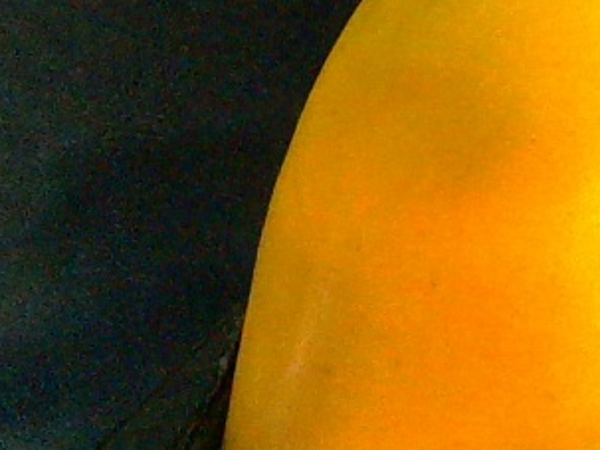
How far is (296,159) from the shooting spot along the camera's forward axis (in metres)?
0.08

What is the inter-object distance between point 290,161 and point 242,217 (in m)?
0.05

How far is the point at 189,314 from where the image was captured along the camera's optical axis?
0.13 metres

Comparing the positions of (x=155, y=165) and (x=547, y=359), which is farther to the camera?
(x=155, y=165)

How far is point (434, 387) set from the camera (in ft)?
0.21

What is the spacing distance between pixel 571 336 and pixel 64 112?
9.9cm

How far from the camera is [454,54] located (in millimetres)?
67

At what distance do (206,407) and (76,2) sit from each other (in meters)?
0.08

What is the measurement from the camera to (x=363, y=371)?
6.7 cm

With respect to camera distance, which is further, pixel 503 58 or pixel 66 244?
pixel 66 244

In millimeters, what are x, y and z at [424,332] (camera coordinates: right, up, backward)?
(10, -9, -65)

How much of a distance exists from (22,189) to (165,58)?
0.03 metres

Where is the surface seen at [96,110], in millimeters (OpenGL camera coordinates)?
(-33, 19, -135)

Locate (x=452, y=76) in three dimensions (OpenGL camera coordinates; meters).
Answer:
(0.013, 0.013, -0.067)

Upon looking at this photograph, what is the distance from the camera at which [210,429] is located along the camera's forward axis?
82mm

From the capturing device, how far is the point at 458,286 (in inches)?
2.55

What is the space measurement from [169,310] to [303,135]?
6.1 cm

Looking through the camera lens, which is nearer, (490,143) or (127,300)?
(490,143)

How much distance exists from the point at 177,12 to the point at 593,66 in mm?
86

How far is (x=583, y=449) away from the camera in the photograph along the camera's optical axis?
6.2 cm

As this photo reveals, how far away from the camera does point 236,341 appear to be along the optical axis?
0.310 feet
